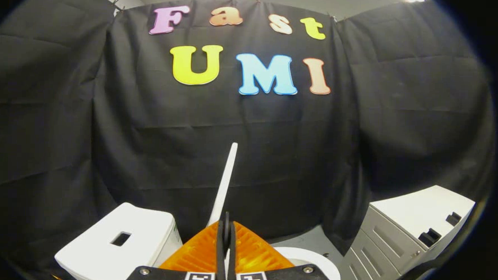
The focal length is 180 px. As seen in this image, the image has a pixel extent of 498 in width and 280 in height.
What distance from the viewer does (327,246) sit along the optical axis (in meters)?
1.035

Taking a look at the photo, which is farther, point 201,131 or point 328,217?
point 328,217

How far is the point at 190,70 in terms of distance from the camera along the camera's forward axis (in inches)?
38.98

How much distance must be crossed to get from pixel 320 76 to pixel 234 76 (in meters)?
0.603

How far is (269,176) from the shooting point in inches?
43.78

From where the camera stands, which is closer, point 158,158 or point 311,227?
point 158,158

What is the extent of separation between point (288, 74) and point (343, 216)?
1263 mm

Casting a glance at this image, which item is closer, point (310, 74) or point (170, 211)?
point (170, 211)

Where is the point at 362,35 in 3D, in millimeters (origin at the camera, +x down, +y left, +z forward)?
(-967, -938, 1046)

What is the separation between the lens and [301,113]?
1.144m

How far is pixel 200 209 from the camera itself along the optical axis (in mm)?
1032

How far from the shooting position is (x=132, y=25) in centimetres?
85.8

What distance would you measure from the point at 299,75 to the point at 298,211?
1074 millimetres

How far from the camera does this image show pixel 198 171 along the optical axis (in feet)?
3.340

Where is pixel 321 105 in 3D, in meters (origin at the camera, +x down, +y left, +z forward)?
(-0.273, -0.493, 1.173)

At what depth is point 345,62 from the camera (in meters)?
1.191

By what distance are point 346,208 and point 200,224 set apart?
3.572 ft
